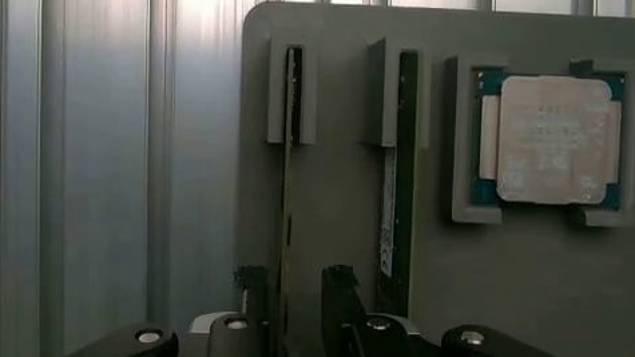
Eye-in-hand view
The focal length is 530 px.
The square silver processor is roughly 4 centimeters across.
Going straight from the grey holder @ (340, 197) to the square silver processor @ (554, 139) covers 7 centimeters.
